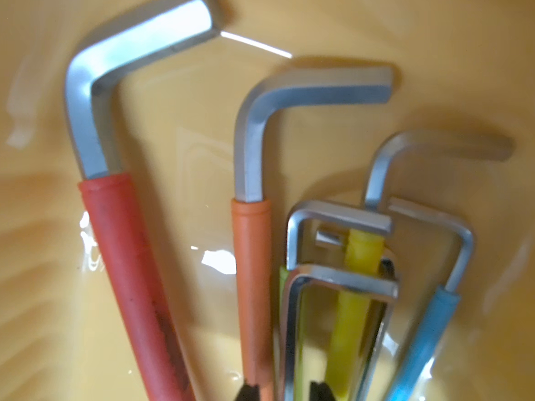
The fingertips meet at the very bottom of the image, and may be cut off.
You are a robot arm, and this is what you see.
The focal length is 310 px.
What is the depth gap between the gripper fingertips and the bare-metal hex key near x=175, y=22, along the approach direction only? Measure in centimetres. Leave out the unit.
Answer: 1.7
How far must the end effector travel sideways and vertically to aim directly at the bare-metal hex key near x=175, y=22? Measure in centimetres. Leave out the unit. Use signs: + is right and up.
Answer: (-2.6, 9.5)
